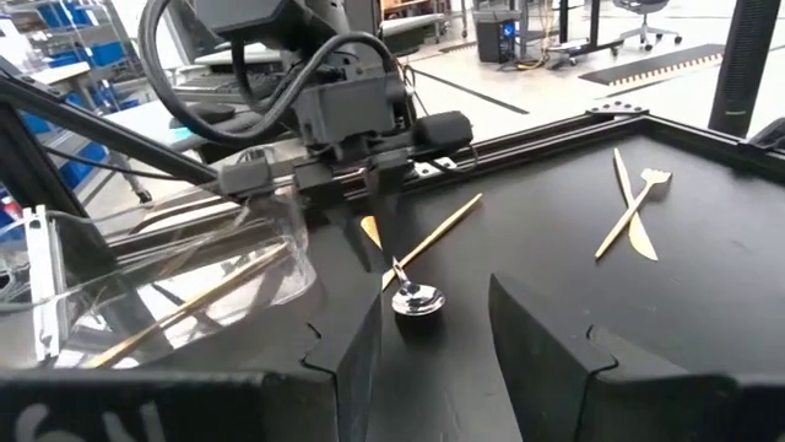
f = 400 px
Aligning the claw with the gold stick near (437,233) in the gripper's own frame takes 1.1 inches right and 4.0 inches down.
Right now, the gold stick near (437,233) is 12.1 inches from the gripper tips.
